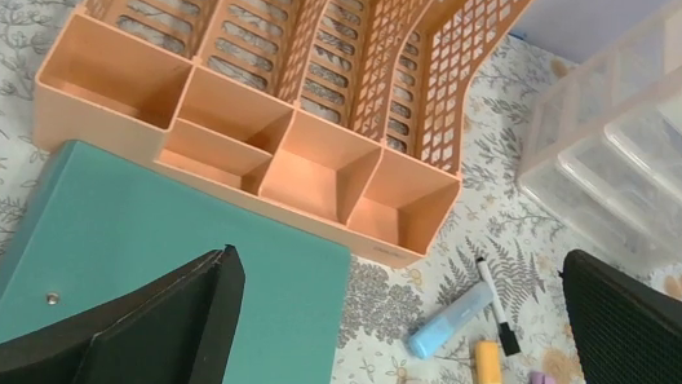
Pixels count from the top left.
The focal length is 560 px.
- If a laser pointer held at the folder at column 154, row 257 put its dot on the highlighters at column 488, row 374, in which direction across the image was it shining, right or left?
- right
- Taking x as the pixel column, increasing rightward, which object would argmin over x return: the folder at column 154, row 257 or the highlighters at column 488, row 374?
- the folder
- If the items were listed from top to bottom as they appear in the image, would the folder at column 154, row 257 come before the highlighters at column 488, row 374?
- yes
